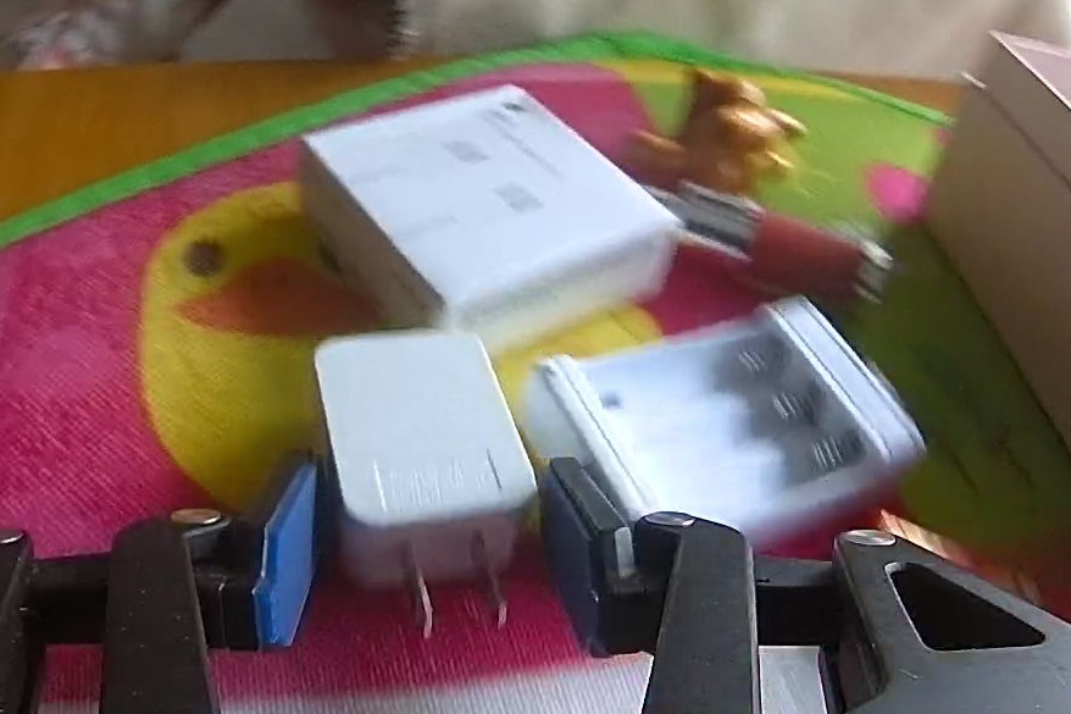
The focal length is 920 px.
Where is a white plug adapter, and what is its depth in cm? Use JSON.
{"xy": [427, 470], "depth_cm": 13.7}
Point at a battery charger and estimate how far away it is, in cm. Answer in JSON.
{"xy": [732, 419], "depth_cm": 18.1}
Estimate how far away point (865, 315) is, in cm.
23.0
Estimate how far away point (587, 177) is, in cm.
22.1
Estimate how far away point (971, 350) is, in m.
0.223
